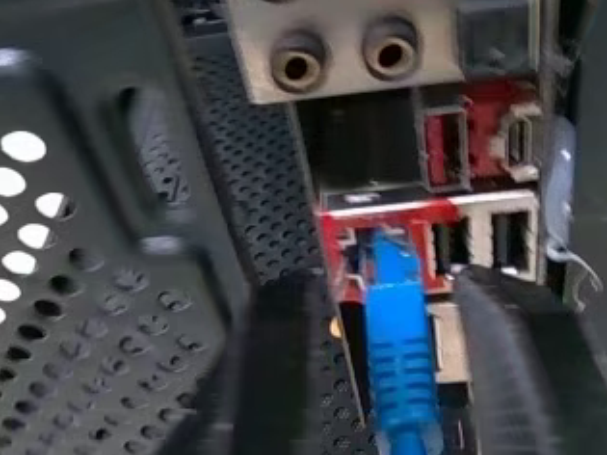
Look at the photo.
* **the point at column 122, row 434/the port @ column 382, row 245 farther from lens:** The point at column 122, row 434
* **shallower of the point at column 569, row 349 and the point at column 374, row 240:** The point at column 569, row 349
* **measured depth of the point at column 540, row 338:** 0.079 m
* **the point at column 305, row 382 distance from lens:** 0.073 m
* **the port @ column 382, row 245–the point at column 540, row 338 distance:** 0.032 m
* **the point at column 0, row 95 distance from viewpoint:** 0.091 m
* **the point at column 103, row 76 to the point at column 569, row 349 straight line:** 0.061 m
